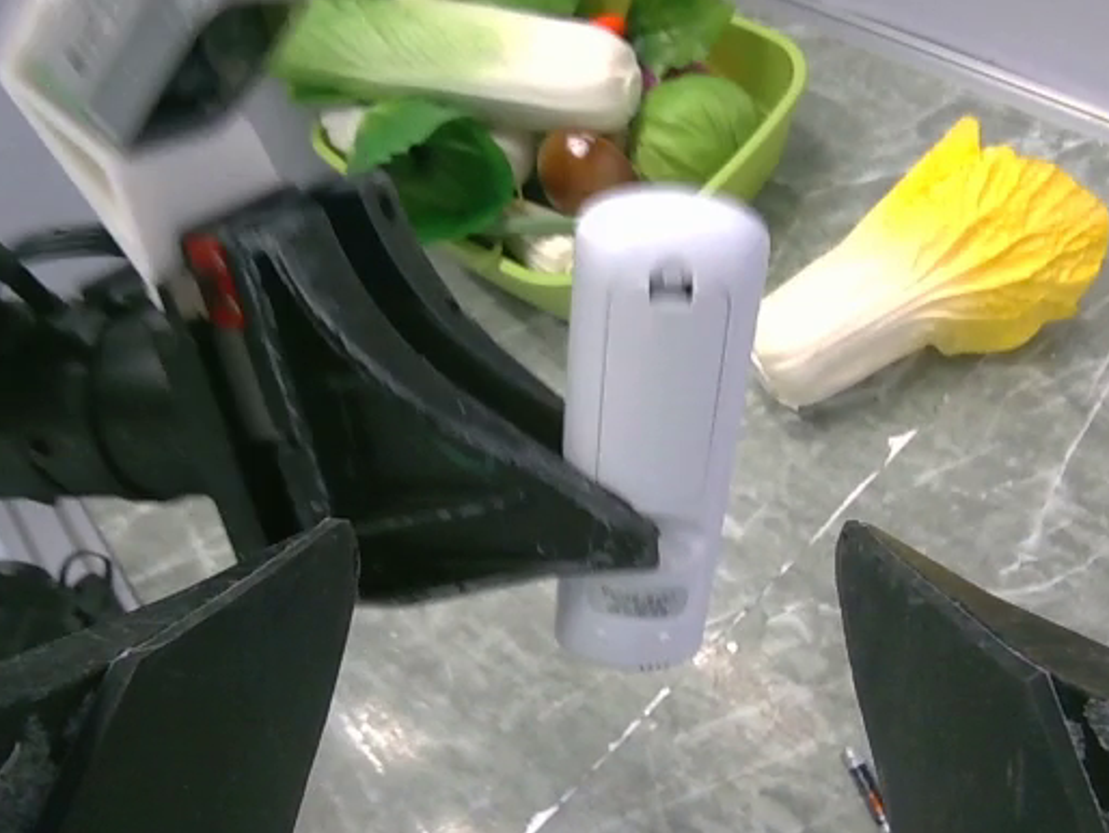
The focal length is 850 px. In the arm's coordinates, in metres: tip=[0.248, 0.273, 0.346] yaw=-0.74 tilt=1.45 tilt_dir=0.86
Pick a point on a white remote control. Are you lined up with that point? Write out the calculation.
White remote control: pixel (672, 262)
Going straight down, the gripper lands at: (773, 826)
Gap right in the image ≈ 0.015 m (as if seen from straight overhead; perspective puts the point's pixel left of the landing spot)
Gap up in the image ≈ 0.070 m
Image right, in the arm's axes = (cos(yaw), sin(yaw)) = (cos(-0.74), sin(-0.74)) = (0.738, -0.674)
Image up, in the arm's axes = (-sin(yaw), cos(yaw)) = (0.674, 0.738)
Move = gap right · image right + gap up · image up = 0.015 · (0.738, -0.674) + 0.070 · (0.674, 0.738) = (0.058, 0.042) m
New position = tip + move = (0.248, 0.273) + (0.058, 0.042) = (0.306, 0.315) m
Distance to move = √(0.058² + 0.042²) = 0.072 m
Lined up (within 0.02 m)? 0.072 ≥ 0.02, so no
